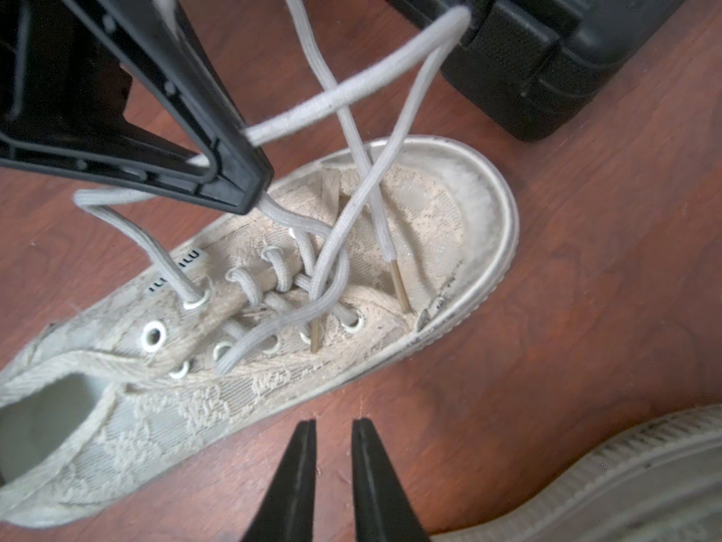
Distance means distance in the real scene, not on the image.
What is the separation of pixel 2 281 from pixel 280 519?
0.742 feet

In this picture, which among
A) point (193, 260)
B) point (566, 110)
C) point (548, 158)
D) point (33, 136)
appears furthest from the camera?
point (548, 158)

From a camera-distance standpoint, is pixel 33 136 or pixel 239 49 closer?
pixel 33 136

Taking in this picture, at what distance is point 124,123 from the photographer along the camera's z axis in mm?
96

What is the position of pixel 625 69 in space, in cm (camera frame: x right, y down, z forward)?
(14.7, -10.5, 18.2)

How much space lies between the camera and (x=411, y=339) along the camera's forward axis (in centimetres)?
12.1

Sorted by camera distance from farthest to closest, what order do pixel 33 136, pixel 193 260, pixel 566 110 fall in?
pixel 566 110
pixel 193 260
pixel 33 136

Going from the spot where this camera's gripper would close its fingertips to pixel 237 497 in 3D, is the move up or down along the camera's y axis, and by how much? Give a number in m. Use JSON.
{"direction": "down", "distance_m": 0.057}

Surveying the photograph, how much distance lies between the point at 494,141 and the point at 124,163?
0.174 meters

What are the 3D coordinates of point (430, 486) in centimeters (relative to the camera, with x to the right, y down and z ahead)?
(3.3, 9.7, 15.1)

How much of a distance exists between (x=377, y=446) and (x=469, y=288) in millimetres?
65

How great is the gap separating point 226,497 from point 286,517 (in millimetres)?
121

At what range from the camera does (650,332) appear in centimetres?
16.3

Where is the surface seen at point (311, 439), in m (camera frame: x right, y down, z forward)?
(-0.014, 0.044, 0.084)

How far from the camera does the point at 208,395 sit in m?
0.106

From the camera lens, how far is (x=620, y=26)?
0.385 feet

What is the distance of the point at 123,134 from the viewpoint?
0.302ft

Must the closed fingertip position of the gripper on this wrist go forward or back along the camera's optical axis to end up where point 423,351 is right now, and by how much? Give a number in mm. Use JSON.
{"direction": "forward", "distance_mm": 65}

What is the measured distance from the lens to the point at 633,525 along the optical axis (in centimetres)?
11.0

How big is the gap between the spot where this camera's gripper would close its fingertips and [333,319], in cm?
3.9

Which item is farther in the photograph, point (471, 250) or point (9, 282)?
point (9, 282)

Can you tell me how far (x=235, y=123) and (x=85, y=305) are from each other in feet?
0.507

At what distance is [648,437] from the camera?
141 mm

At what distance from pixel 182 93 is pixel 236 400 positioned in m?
0.093

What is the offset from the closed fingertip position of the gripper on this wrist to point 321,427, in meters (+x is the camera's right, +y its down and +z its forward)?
(-0.013, 0.025, 0.059)

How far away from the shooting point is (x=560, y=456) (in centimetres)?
15.4

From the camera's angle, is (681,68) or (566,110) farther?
(681,68)
